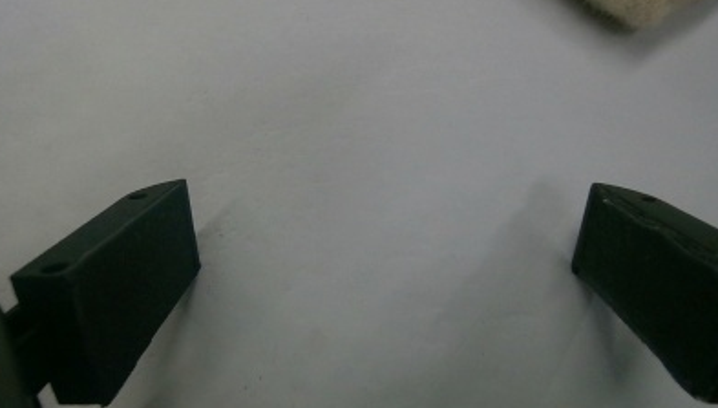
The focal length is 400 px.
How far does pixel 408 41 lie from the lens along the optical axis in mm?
132

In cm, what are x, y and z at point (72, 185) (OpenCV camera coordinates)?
(-7.7, -0.5, 10.6)

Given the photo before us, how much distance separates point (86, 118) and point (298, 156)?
0.064 m

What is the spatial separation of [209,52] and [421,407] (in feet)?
0.389

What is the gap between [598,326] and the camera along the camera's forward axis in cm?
9.4

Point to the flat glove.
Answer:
[625,2]

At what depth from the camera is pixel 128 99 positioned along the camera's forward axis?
118 mm

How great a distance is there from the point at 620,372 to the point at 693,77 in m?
0.101

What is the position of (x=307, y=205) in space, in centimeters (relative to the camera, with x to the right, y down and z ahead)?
(-1.4, 0.0, 10.5)

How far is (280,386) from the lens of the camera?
0.087 metres

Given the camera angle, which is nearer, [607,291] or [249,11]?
[607,291]

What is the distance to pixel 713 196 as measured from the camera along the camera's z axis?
10.9 cm

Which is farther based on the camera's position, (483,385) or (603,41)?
(603,41)

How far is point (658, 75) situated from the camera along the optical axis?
128 mm

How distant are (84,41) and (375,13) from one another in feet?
0.313

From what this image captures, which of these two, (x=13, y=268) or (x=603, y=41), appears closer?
(x=13, y=268)

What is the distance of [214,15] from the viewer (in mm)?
134

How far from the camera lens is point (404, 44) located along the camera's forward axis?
5.15 inches
